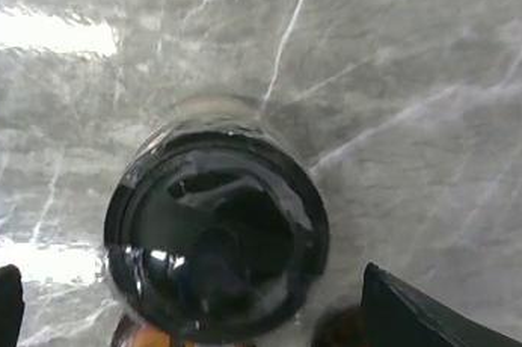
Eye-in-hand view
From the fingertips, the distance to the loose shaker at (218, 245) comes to 0.013 m.
